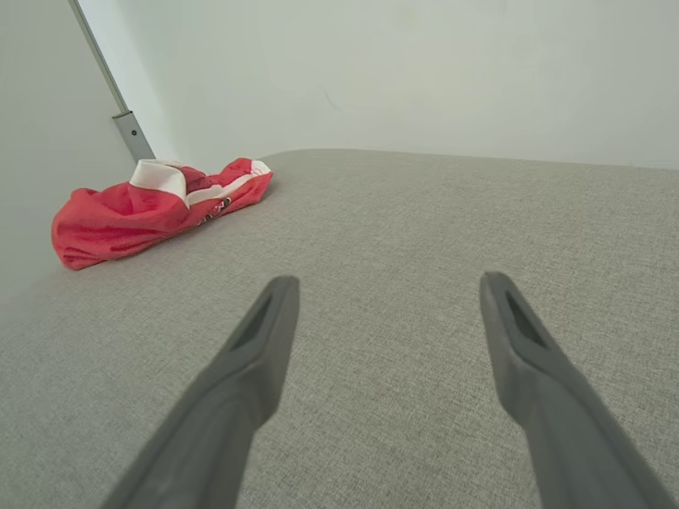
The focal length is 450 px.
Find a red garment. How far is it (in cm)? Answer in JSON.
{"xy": [114, 220], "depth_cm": 37.1}
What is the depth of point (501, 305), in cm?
9.6
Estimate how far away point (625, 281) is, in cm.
23.4
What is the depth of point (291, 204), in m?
0.412
